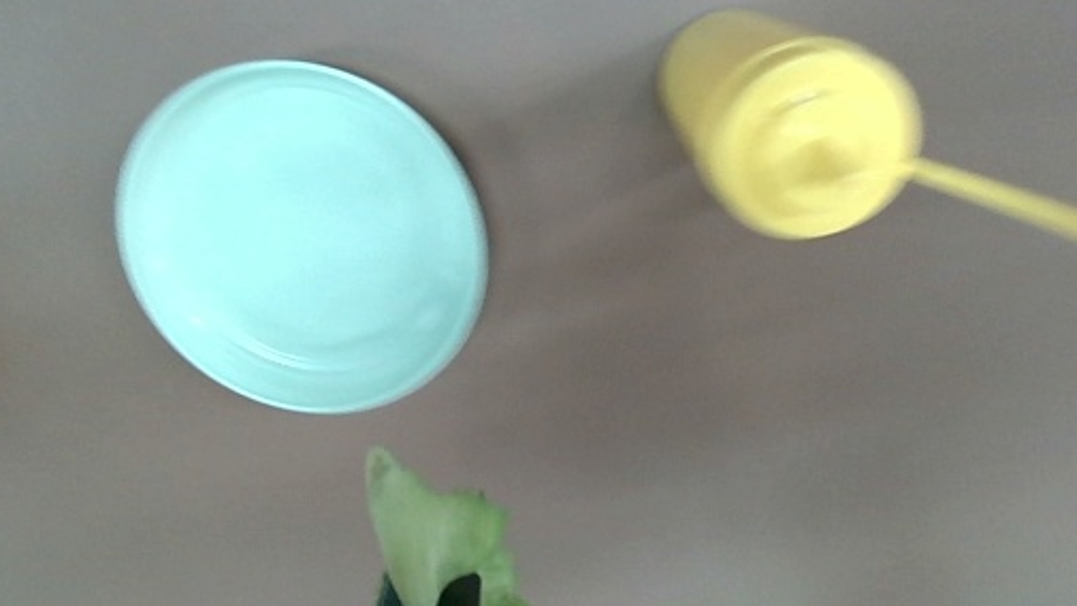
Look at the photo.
Say the depth of the plate at 303,231. Maybe 0.460 metres.
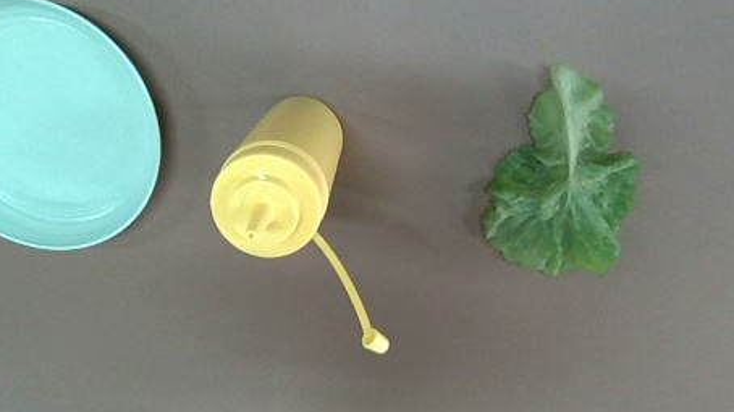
Say the depth of the yellow squeeze bottle at 272,188. Maybe 0.331 metres.
